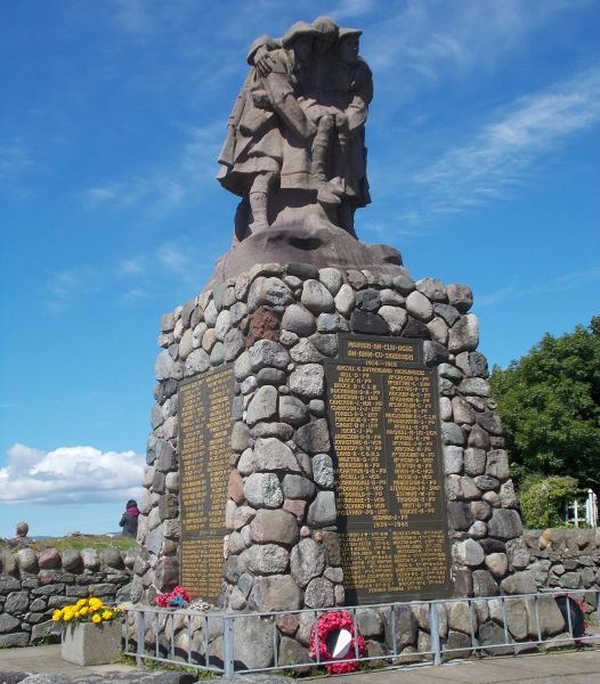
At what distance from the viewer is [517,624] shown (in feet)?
29.7

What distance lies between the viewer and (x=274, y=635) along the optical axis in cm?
774

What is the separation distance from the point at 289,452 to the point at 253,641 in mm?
1653

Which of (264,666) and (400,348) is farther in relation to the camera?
(400,348)

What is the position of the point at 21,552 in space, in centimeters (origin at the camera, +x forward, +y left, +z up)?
(1181, 350, -264)

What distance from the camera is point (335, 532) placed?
848cm

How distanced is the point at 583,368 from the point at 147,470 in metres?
18.8

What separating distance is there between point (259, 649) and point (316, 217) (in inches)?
180

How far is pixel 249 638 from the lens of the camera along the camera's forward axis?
7773 millimetres

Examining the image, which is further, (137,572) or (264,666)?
(137,572)

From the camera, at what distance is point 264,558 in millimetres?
8133

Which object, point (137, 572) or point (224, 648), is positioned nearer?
point (224, 648)

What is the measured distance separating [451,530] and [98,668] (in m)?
3.74

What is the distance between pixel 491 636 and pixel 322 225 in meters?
4.45

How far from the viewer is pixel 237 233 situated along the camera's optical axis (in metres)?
11.1

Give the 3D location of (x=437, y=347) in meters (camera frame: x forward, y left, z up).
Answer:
(9.66, -1.41, -0.05)

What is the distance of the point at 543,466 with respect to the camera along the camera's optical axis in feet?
83.7

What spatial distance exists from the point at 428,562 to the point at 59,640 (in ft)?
16.9

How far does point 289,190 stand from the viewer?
10.4 m

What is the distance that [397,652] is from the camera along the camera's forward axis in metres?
8.38

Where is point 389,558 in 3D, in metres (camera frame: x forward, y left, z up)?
(8.88, -0.84, -2.04)
